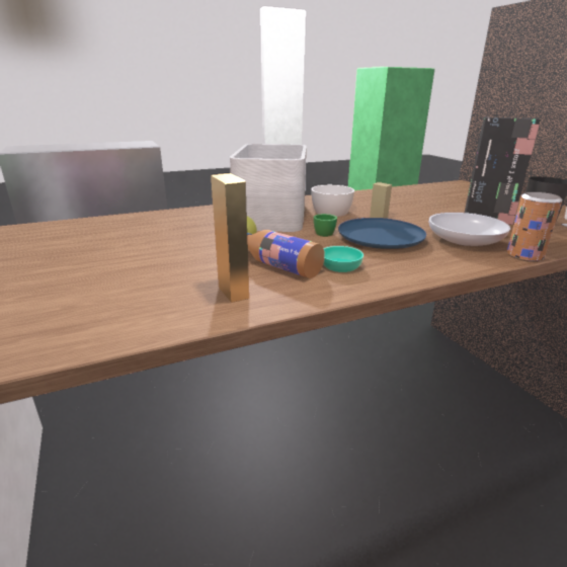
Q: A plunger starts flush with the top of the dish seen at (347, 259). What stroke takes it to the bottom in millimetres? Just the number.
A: 22
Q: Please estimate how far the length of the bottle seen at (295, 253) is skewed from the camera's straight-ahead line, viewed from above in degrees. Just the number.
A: 51
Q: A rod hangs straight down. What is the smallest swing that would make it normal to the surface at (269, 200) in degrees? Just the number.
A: 90
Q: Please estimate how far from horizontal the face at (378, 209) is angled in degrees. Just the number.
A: 89
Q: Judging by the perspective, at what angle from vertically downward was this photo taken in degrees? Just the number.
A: 64
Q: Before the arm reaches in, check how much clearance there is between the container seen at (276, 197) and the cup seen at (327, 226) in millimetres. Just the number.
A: 33
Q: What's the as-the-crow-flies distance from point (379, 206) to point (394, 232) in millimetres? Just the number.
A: 94
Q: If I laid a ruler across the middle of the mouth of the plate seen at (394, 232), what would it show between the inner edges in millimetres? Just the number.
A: 187
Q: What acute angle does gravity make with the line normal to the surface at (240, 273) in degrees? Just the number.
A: 90
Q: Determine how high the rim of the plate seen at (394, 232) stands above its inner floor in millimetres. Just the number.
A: 18
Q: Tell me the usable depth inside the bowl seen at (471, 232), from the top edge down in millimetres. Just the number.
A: 36
